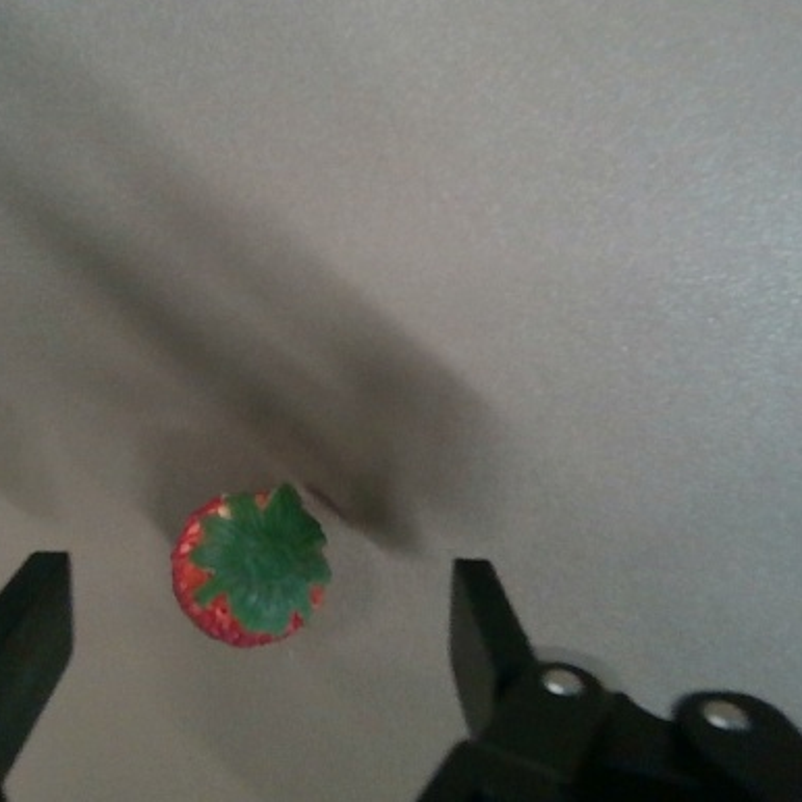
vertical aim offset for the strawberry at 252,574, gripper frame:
Up by 0.01 metres.
